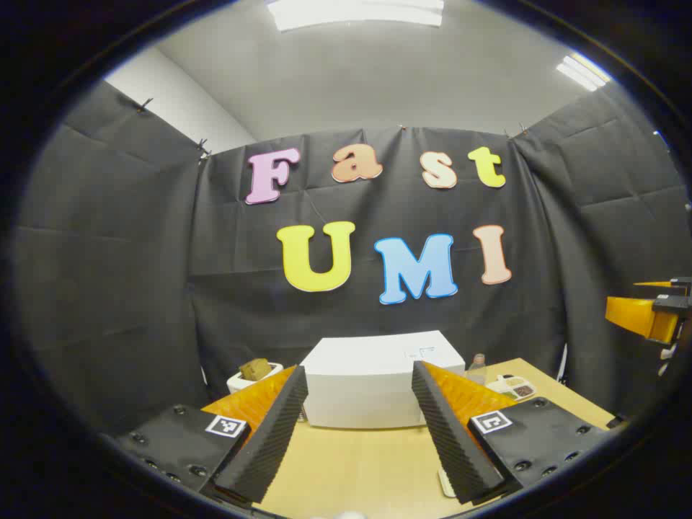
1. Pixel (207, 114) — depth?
155.7 centimeters.
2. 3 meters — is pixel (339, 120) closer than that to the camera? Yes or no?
Yes.
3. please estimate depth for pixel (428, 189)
106.2 centimeters.
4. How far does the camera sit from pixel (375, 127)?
115.6 centimeters.
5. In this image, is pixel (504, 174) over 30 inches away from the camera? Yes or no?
Yes.
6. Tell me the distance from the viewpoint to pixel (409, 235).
103.7 centimeters.
